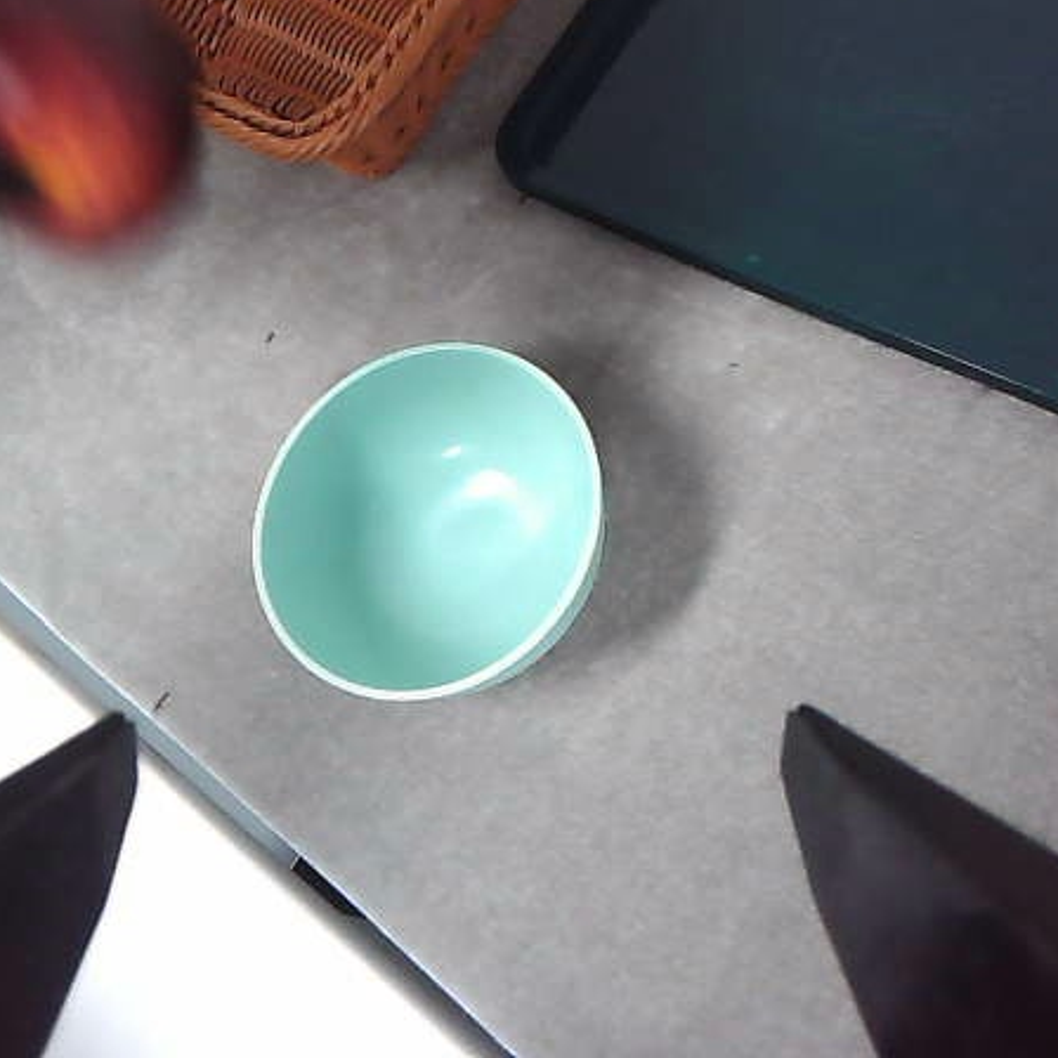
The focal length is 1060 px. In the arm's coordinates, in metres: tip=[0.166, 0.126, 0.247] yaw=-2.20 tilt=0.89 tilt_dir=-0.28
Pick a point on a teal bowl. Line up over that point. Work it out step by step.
Teal bowl: at (428, 532)
Spot straight below the gripper: (762, 903)
Offset right in the image: about -0.104 m
Offset up in the image: about 0.130 m
Image right, in the arm's axes = (cos(yaw), sin(yaw)) = (cos(-2.20), sin(-2.20)) = (-0.589, -0.808)
Image up, in the arm's axes = (-sin(yaw), cos(yaw)) = (0.808, -0.589)
Move = offset right * image right + offset up * image up = -0.104 * (-0.589, -0.808) + 0.130 * (0.808, -0.589) = (0.166, 0.007) m
New position = tip + move = (0.166, 0.126) + (0.166, 0.007) = (0.332, 0.133) m
Length of the move = sqrt(0.166^2 + 0.007^2) = 0.166 m
Lined up to begin with (within 0.02 m)? 0.166 >= 0.02, so no
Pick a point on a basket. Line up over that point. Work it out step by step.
Basket: at (334, 55)
Spot straight below the gripper: (762, 903)
Offset right in the image: about -0.146 m
Offset up in the image: about 0.366 m
Image right, in the arm's axes = (cos(yaw), sin(yaw)) = (cos(-2.20), sin(-2.20)) = (-0.589, -0.808)
Image up, in the arm's axes = (-sin(yaw), cos(yaw)) = (0.808, -0.589)
Move = offset right * image right + offset up * image up = -0.146 * (-0.589, -0.808) + 0.366 * (0.808, -0.589) = (0.382, -0.098) m
New position = tip + move = (0.166, 0.126) + (0.382, -0.098) = (0.548, 0.028) m
Length of the move = sqrt(0.382^2 + (-0.098)^2) = 0.394 m
Lined up to begin with (within 0.02 m)? 0.394 >= 0.02, so no
